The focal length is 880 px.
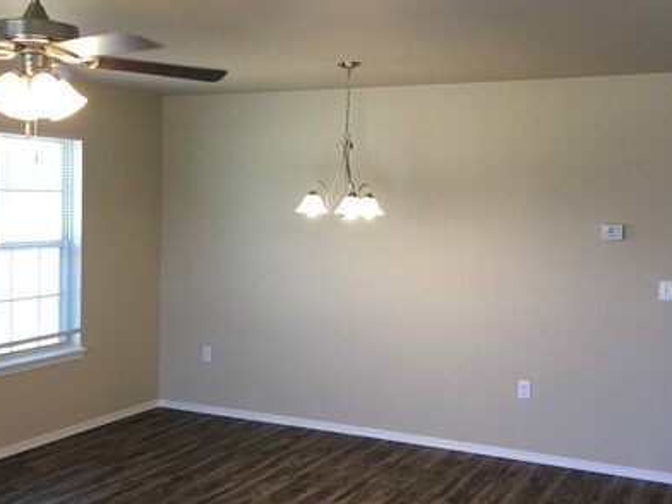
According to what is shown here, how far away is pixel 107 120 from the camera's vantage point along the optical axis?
6012 mm

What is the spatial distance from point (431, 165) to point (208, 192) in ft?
5.68

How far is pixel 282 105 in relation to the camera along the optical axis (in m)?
6.26

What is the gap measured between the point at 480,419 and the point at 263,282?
1.81 meters

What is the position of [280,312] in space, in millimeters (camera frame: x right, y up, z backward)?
(-406, -440, -6367)

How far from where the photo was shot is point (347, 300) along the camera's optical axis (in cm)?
613

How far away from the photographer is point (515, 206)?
5.62m

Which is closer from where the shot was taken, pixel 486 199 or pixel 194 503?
pixel 194 503

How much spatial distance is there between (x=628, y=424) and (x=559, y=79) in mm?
2098

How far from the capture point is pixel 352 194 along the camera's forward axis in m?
5.53

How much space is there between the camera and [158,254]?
21.9 ft

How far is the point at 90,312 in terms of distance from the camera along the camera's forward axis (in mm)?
5981

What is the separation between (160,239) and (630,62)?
3568 millimetres

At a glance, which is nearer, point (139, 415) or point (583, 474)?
point (583, 474)

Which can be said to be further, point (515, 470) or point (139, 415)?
point (139, 415)

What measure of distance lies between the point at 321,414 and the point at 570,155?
244cm

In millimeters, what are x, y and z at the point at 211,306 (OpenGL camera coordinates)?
(-937, -407, -6584)

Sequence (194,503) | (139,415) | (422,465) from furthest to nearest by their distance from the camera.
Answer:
(139,415)
(422,465)
(194,503)

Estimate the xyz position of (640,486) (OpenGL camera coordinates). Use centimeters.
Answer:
(174, -135, -524)

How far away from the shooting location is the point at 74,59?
281 cm

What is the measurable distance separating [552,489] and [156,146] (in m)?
3.66

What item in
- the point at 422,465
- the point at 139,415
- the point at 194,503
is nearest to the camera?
the point at 194,503

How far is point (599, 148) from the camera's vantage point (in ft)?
17.7
